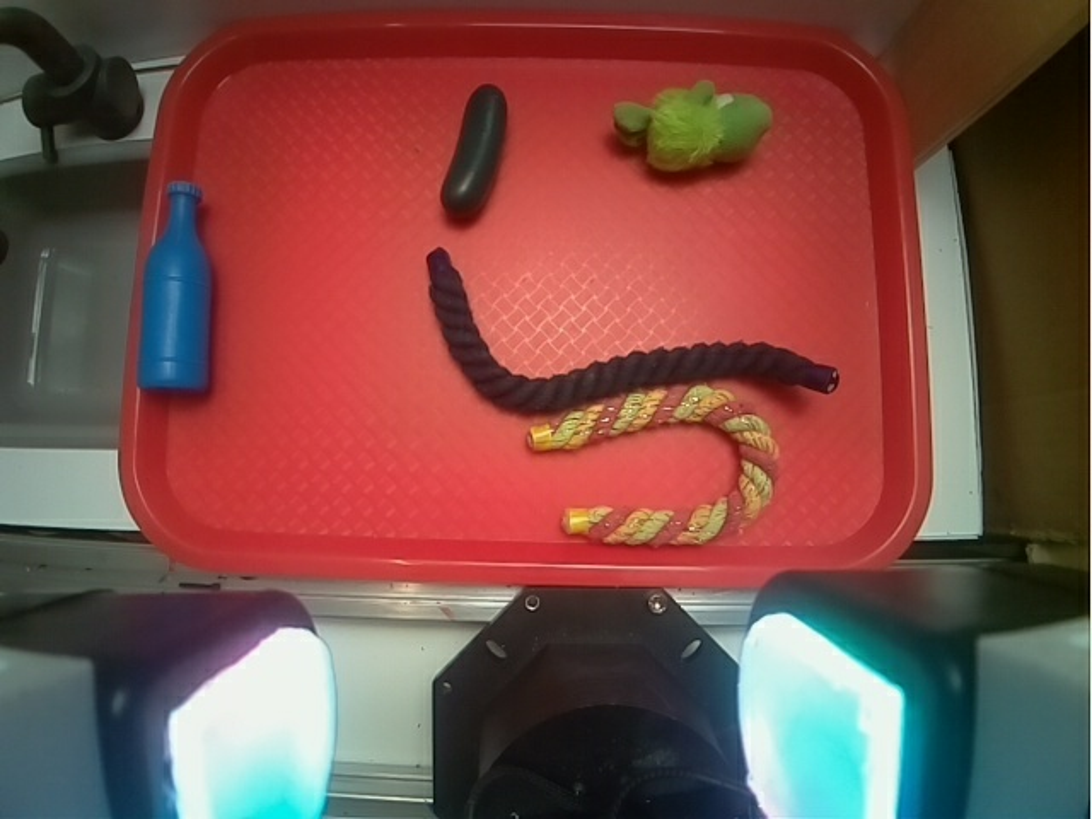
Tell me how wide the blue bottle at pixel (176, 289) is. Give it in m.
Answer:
About 0.032 meters.
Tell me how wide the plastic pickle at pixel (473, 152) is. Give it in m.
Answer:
About 0.025 meters.
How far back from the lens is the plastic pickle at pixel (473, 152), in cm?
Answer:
About 28.6 centimeters.
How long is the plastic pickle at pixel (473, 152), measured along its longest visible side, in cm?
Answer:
About 7.4 centimeters.
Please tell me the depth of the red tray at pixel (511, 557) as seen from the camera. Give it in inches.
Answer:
About 10.8 inches.
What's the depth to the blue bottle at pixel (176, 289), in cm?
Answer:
About 27.3 centimeters.
